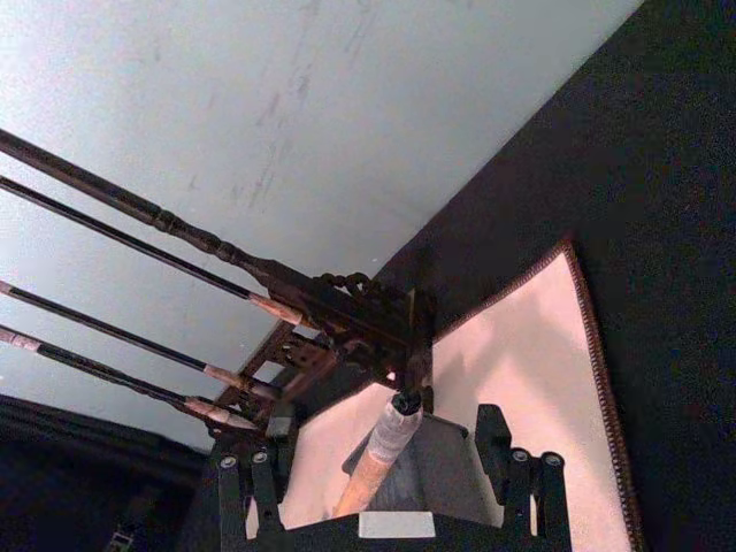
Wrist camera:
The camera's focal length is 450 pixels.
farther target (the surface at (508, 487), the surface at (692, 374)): surface at (692, 374)
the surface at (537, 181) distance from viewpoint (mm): 311
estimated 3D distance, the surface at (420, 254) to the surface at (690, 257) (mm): 264
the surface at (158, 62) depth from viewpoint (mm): 369
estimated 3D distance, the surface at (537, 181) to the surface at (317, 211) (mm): 231
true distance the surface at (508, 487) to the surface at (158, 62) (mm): 397
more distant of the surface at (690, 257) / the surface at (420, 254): surface at (420, 254)
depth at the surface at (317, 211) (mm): 470
